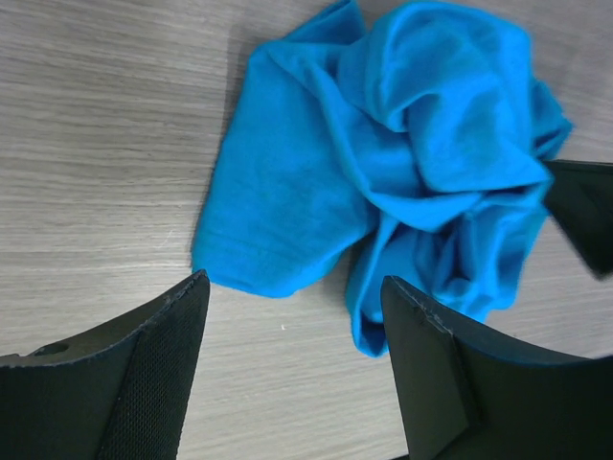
Pixel [488, 208] lies at roughly 8 in from the camera.
Pixel [538, 406] has a depth from the camera of 2 in.
From the viewpoint of this photo, pixel [555, 173] is 9 in away.
